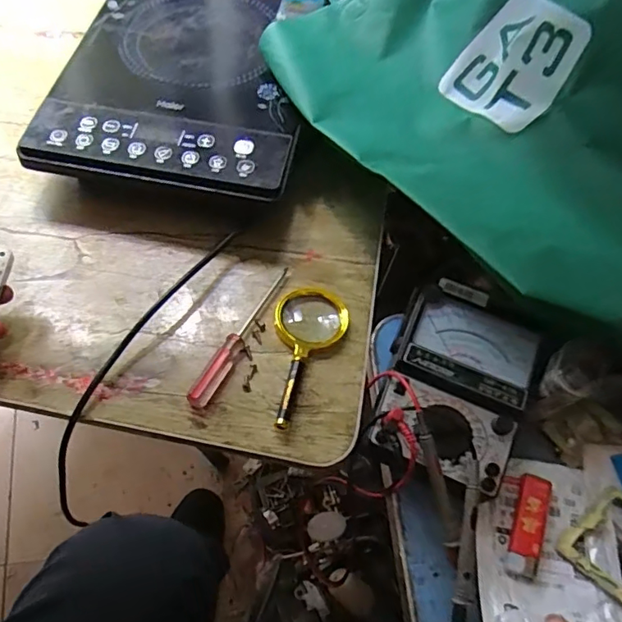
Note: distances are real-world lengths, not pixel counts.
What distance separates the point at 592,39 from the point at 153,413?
50.8cm

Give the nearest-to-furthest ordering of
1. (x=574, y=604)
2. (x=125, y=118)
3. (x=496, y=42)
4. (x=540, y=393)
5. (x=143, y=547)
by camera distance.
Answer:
1. (x=143, y=547)
2. (x=574, y=604)
3. (x=540, y=393)
4. (x=125, y=118)
5. (x=496, y=42)

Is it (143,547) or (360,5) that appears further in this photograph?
(360,5)

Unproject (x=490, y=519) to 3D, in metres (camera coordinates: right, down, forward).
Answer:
(0.145, 0.176, 0.444)

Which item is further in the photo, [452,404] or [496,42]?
[496,42]

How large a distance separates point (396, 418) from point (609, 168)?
1.047ft

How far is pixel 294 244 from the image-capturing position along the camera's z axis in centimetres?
57.2

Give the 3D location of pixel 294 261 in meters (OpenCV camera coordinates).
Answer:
(-0.022, -0.047, 0.559)

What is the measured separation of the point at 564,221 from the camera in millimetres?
500

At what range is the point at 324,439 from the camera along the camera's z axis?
45.2cm

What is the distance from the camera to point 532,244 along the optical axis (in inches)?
18.69

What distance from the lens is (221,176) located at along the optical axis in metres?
0.524

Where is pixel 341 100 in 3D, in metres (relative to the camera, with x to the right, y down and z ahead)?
(0.025, -0.212, 0.590)

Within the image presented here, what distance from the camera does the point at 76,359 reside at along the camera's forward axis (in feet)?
1.498

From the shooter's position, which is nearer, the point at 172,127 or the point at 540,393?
the point at 540,393

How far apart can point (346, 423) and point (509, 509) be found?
15.1 centimetres

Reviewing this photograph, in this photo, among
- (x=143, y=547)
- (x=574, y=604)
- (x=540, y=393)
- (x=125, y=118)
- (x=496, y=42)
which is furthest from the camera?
(x=496, y=42)

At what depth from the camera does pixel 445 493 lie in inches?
16.54

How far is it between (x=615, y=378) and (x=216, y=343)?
13.48 inches

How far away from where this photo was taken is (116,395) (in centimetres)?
44.6

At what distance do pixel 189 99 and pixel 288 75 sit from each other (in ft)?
0.348

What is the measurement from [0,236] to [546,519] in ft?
1.918

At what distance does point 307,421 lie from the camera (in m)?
0.460
